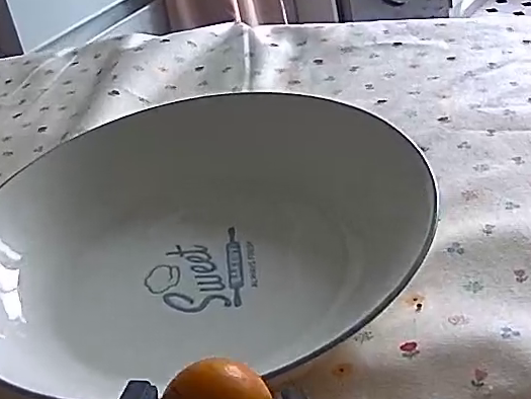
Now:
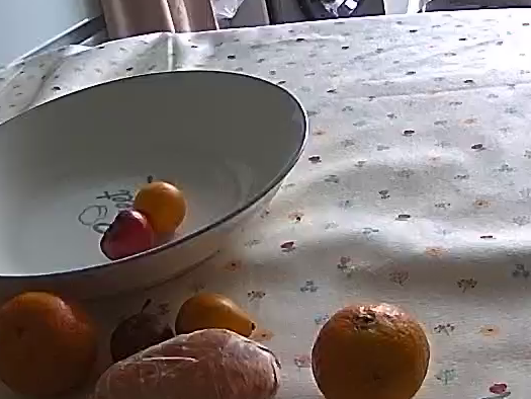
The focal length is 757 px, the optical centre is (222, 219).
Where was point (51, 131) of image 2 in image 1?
[109, 160]
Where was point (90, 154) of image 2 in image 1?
[158, 192]
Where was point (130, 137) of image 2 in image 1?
[207, 172]
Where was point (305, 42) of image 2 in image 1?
[404, 47]
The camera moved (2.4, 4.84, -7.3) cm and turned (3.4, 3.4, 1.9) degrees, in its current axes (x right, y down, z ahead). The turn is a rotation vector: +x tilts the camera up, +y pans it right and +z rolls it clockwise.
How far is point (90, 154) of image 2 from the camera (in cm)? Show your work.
Match in image 1: (158, 192)
Lens distortion: small
With the camera's turn undone = (158, 192) rotated by (-3.4, -3.4, -1.9) degrees = (112, 240)
Disparity in y = 240 − 154 = 86 px
Pixels from centre = 240 − 219 = 21 px
Depth = (focal length × move down − pixels from centre × move ahead) / disparity = (757 × 4.84 − 21 × (-7.3)) / 86 = (3663.88 − (-153.3)) / 86 = 3817.18 / 86 = 44.4 cm
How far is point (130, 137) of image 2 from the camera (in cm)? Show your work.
Match in image 1: (207, 172)
Lens distortion: small
With the camera's turn undone = (207, 172) rotated by (-3.4, -3.4, -1.9) degrees = (161, 218)
Disparity in y = 218 − 137 = 81 px
Pixels from centre = 218 − 219 = -1 px
Depth = (focal length × move down − pixels from centre × move ahead) / disparity = (757 × 4.84 − (-1) × (-7.3)) / 81 = (3663.88 − 7.3) / 81 = 3656.58 / 81 = 45.1 cm
